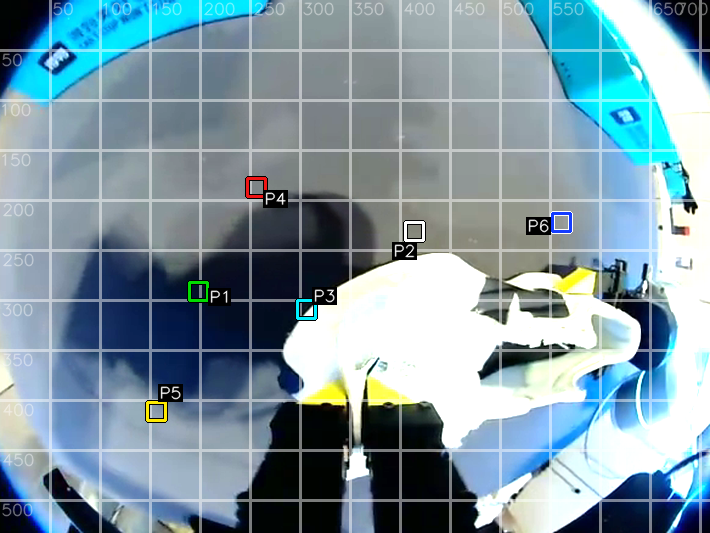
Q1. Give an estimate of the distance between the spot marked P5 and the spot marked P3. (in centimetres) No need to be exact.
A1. about 19 centimeters

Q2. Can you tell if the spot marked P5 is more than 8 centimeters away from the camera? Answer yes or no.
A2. yes

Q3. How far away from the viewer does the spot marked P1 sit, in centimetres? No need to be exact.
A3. about 16 centimeters

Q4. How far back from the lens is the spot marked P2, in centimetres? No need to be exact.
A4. about 19 centimeters

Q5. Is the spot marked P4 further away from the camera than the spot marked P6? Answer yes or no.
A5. no

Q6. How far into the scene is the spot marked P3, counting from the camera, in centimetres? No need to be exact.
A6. about 18 centimeters

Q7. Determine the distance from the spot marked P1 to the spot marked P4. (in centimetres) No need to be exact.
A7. about 9 centimeters

